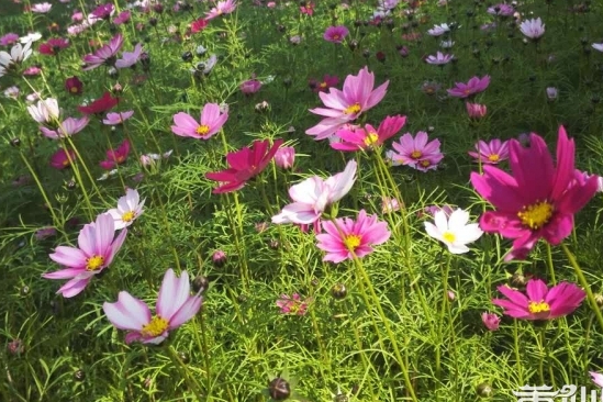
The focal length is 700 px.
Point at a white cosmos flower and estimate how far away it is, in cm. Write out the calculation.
Location: (454, 230)
Edge pixels: (425, 221), (478, 237)
Size in the image = sqrt((478 - 425)**2 + (237 - 221)**2) = 55 px
Actual size ~ 5.1 cm
Distance from the camera = focal length * actual size / size in the image = 700 * 5.1 / 55 = 64.9 cm
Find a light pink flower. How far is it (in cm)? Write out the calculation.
Location: (165, 311)
Edge pixels: (114, 325), (200, 296)
Size in the image = sqrt((200 - 114)**2 + (325 - 296)**2) = 91 px
Actual size ~ 8.0 cm
Distance from the camera = focal length * actual size / size in the image = 700 * 8.0 / 91 = 61.5 cm
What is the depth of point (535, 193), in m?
0.605
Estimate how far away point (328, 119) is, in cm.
65.2
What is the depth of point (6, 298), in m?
0.717
